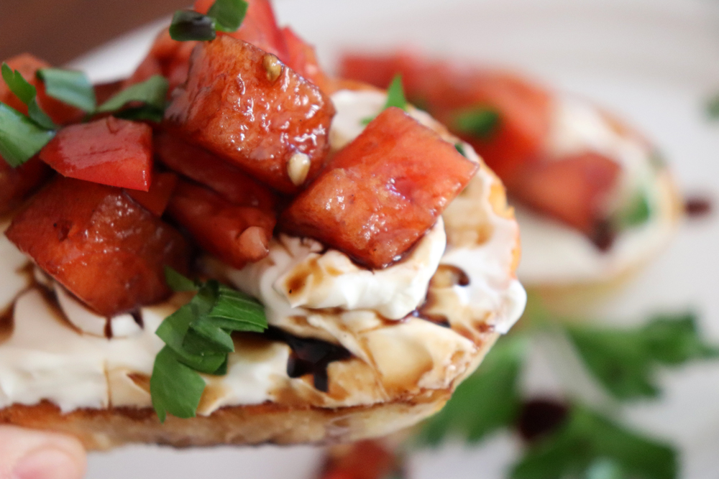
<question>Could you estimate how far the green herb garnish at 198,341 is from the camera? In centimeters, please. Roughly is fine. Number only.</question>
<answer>9</answer>
